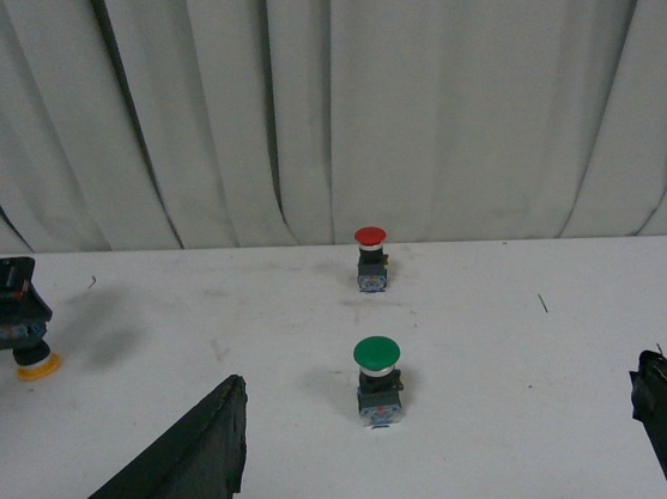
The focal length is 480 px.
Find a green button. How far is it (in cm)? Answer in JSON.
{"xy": [376, 353], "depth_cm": 39.2}
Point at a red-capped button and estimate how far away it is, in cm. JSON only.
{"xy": [371, 235], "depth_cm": 57.5}
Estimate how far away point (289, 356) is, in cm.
50.6
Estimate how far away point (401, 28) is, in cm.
53.2
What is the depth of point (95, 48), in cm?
54.7
